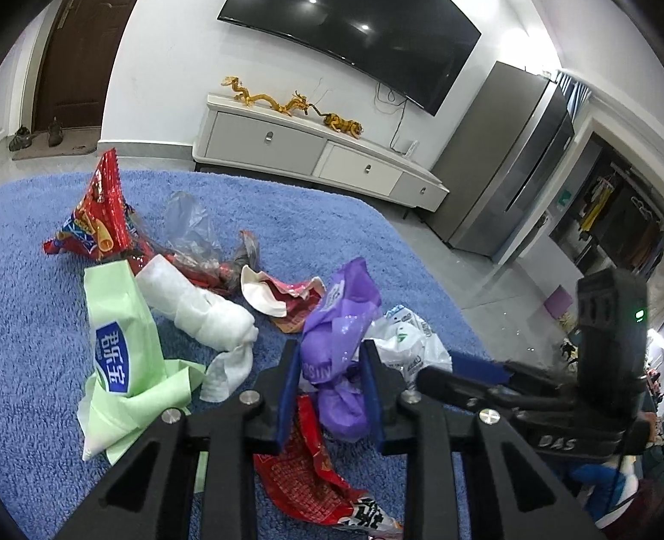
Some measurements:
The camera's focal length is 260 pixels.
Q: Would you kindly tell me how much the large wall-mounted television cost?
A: Sorry, the photo can't show its price.
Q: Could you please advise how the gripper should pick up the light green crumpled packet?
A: Pinch it gently around the middle.
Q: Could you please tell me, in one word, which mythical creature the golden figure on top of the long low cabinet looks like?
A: Dragon
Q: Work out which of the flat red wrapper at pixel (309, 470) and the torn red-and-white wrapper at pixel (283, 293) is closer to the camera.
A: the flat red wrapper
